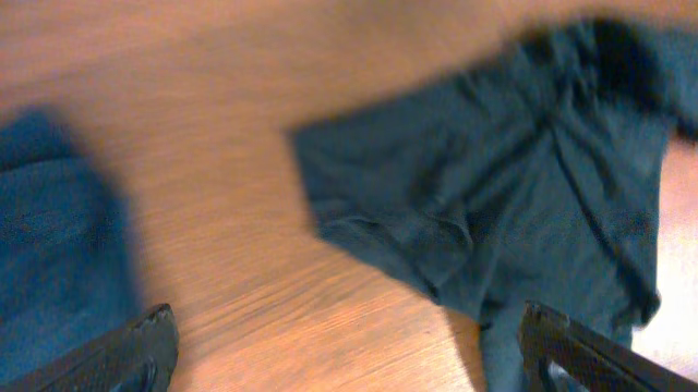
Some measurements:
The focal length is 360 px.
[INFO] the navy garment near (69, 298) forward separation from the fingertips along the gripper's pointing direction: 110mm
[INFO] the navy garment near (69, 298) lateral side vs the fingertips: left
